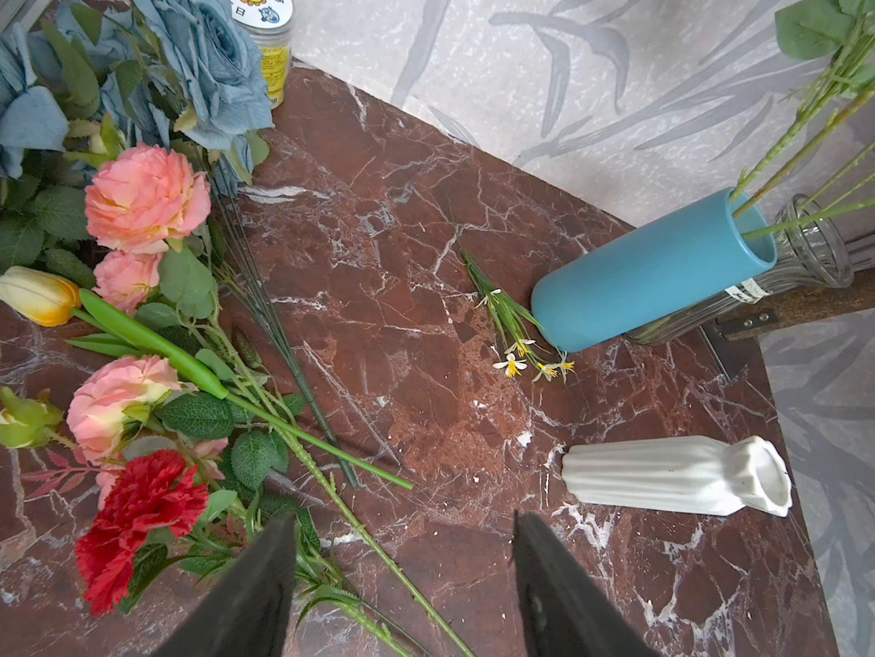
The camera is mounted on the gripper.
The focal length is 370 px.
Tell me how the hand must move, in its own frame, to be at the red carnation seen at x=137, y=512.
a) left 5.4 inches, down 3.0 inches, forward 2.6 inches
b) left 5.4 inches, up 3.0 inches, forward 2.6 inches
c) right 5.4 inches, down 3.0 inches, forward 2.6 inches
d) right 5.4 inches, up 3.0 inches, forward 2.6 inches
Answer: a) left 5.4 inches, down 3.0 inches, forward 2.6 inches
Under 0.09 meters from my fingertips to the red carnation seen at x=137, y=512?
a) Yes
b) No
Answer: b) No
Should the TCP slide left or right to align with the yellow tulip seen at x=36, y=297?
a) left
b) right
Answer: a) left
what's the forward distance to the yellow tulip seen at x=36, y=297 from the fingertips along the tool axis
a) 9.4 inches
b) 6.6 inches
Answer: b) 6.6 inches
